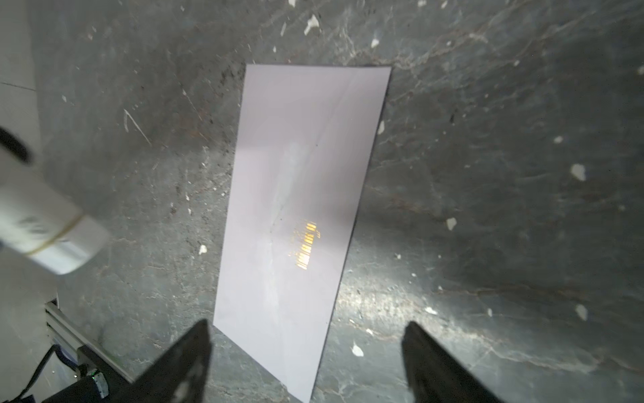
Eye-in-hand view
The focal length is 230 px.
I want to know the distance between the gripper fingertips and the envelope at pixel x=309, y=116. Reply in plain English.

Right now, the envelope at pixel x=309, y=116 is 11.9 cm from the gripper tips.

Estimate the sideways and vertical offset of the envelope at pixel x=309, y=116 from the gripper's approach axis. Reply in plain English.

In the gripper's frame, pointing the fingers straight at the envelope at pixel x=309, y=116 calls for a shift of 0.3 cm to the right and 6.7 cm up.

